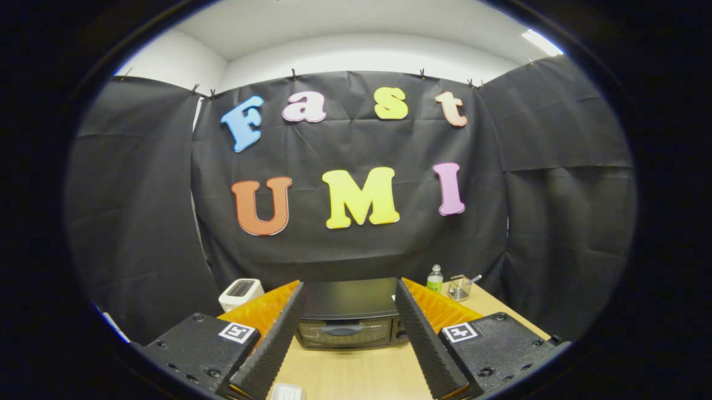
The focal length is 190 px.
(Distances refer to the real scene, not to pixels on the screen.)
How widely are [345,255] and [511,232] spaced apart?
1.034m

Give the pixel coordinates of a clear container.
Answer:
(459, 287)

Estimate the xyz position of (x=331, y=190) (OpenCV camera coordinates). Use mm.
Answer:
(-119, -55, 931)

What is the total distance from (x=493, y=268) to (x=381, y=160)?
105.3 cm

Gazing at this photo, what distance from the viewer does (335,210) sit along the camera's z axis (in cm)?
91.6

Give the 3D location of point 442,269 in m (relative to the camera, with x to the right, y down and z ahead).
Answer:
(0.477, 0.430, 0.919)

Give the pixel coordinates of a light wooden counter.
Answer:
[352,378]

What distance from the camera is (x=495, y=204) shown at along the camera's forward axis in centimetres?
95.6

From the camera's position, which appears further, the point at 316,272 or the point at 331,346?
the point at 316,272

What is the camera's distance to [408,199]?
954mm

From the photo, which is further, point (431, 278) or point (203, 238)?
point (203, 238)

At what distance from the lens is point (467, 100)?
3.358 feet

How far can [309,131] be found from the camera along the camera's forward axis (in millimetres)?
945

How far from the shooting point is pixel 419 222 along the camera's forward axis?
92.6cm

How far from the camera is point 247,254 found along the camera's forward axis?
835mm

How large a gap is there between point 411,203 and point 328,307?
694mm

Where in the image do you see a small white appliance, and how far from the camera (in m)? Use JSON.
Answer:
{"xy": [240, 293], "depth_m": 0.526}

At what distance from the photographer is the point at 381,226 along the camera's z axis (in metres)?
0.925

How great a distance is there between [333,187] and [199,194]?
771mm

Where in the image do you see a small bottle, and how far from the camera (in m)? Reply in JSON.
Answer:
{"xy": [435, 278], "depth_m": 0.623}
